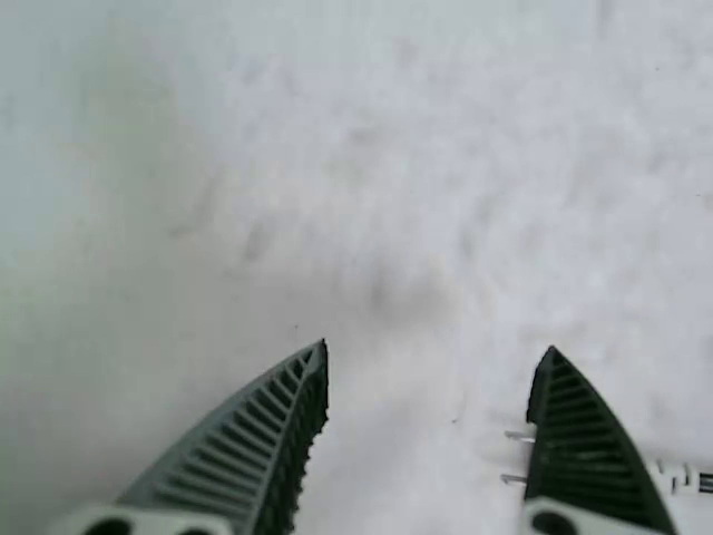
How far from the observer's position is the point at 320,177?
151 millimetres

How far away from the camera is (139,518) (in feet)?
0.24

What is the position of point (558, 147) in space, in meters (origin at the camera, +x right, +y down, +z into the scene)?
(0.061, -0.033, 0.145)

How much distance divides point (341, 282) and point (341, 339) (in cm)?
1.6

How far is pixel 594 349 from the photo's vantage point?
0.14 metres

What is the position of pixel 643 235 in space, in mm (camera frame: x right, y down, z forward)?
(83, -7, 142)

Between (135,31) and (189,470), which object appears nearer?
(189,470)

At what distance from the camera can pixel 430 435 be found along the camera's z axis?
0.468ft

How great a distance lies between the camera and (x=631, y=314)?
0.461 ft

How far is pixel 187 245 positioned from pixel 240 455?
8.0 centimetres

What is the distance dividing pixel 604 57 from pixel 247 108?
4.14 inches

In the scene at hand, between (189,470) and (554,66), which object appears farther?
(554,66)

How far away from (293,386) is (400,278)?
5.1 centimetres

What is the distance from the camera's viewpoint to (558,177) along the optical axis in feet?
0.47

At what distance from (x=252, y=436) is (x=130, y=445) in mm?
78

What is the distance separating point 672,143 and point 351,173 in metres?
0.09

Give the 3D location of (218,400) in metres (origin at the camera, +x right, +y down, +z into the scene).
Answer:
(-0.037, 0.040, 0.148)

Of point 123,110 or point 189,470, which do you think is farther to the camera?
point 123,110

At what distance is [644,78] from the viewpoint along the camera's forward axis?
0.14 metres

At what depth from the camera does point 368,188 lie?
0.490ft

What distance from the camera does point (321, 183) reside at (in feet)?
0.49
